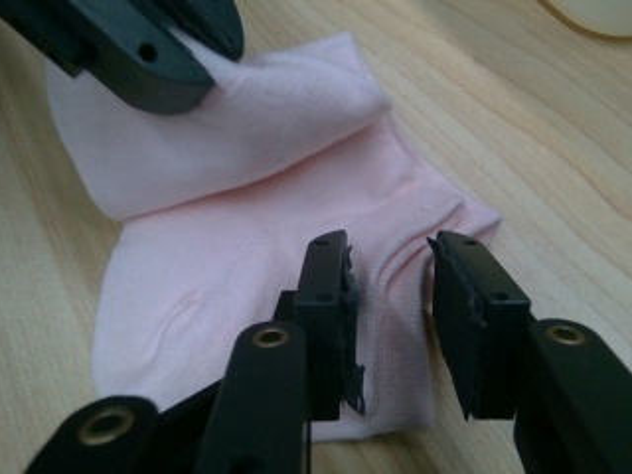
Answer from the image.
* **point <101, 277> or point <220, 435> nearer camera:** Point <220, 435>
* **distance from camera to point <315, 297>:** 3in
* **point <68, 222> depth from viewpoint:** 5in
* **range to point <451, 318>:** 3in
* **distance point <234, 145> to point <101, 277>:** 2in
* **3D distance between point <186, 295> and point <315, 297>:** 2in
